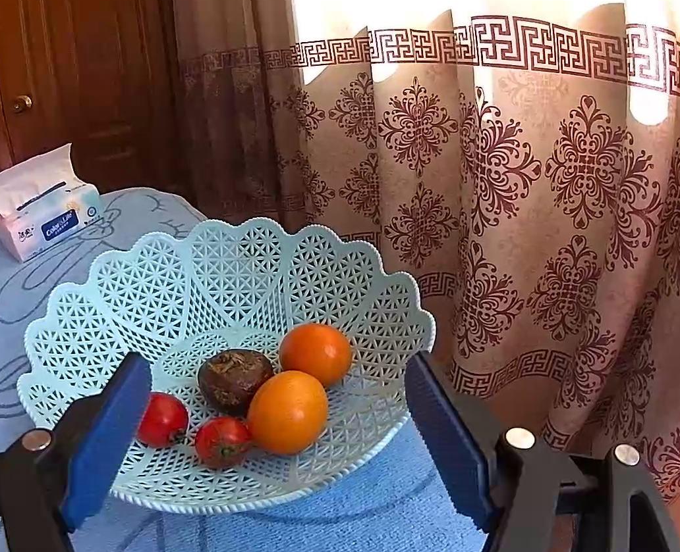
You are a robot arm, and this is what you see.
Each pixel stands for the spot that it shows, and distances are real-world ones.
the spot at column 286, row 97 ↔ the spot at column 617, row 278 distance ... 89.8 cm
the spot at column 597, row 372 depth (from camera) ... 33.1 cm
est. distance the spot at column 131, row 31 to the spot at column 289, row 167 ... 77.0 cm
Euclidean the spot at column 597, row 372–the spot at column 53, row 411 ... 42.8 cm
